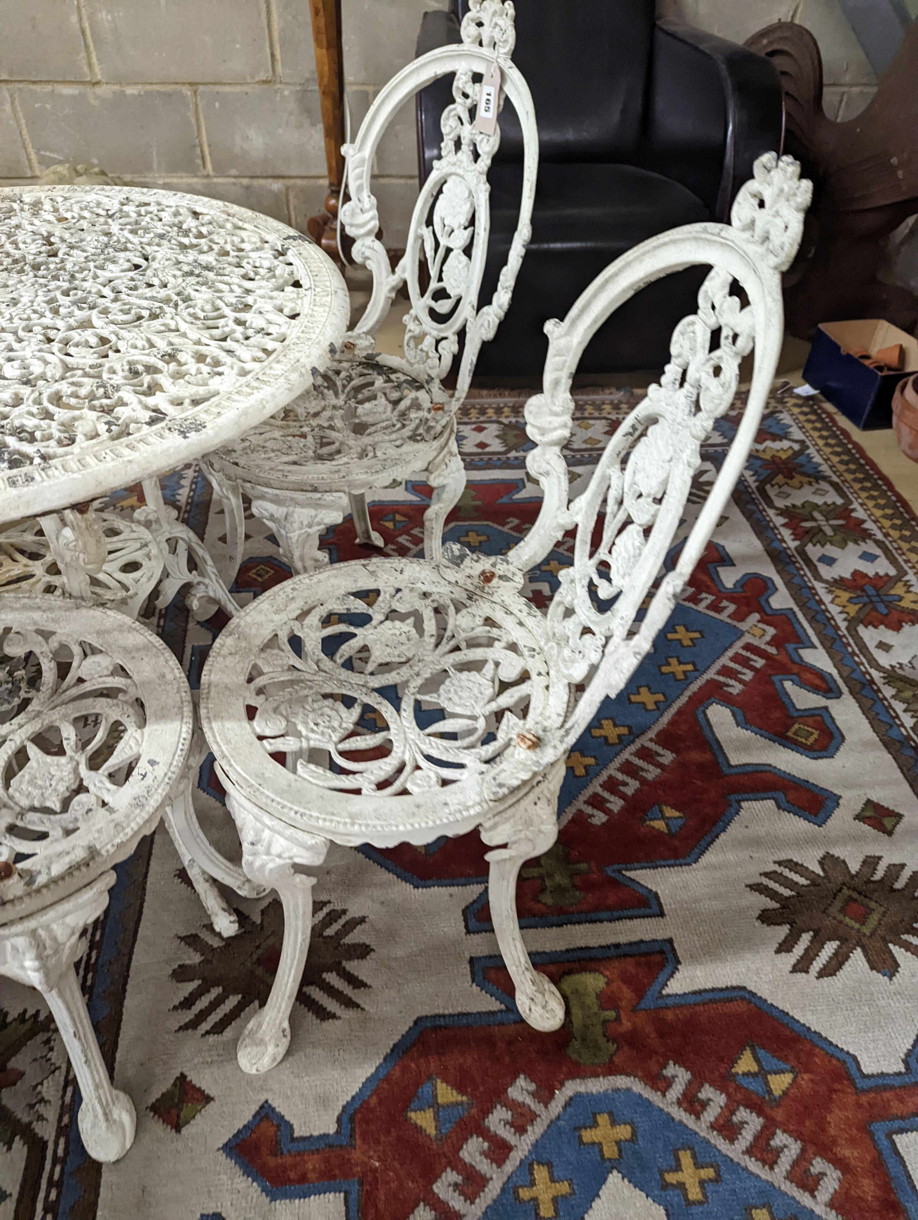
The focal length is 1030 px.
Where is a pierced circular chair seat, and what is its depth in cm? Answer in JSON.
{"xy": [381, 699], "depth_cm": 96.7}
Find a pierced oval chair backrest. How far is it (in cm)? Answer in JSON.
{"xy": [657, 432], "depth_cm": 85.2}
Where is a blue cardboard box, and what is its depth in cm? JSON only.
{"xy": [853, 372], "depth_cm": 203.9}
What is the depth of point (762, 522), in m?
1.793
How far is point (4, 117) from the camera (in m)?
2.311
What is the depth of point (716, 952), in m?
1.143
